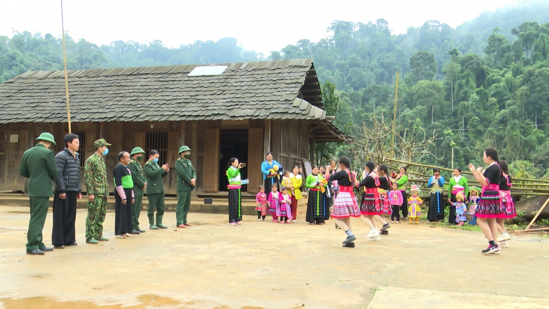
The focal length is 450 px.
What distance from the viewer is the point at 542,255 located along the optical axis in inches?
265

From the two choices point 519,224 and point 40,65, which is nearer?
point 519,224

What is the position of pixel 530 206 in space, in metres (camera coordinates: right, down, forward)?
(6.39, 1.29, 11.21)

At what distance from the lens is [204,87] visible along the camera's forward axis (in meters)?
15.2

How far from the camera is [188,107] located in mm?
13859

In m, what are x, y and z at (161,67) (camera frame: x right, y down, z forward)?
(-4.37, -3.35, 17.36)

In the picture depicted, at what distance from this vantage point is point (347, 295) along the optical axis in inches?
170

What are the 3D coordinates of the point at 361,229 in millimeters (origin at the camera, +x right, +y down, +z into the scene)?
(1992, 1704, 10250)

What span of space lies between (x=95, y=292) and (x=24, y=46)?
80065 mm

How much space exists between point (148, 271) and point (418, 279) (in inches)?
121

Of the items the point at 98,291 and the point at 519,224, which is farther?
the point at 519,224

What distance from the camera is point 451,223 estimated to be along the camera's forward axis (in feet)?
38.6

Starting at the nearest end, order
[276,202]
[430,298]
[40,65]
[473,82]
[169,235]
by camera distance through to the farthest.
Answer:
1. [430,298]
2. [169,235]
3. [276,202]
4. [473,82]
5. [40,65]

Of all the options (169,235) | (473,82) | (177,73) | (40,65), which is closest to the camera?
(169,235)

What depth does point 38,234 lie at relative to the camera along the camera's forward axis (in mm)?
6191

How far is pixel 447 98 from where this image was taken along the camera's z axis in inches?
2136

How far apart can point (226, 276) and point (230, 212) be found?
5.23 metres

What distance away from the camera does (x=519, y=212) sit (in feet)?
36.9

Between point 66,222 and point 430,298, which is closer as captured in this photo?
point 430,298

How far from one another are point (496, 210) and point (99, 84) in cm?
1441

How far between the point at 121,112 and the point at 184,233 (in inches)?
278

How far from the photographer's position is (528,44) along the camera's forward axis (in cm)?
5516

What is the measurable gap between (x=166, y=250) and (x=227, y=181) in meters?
10.9
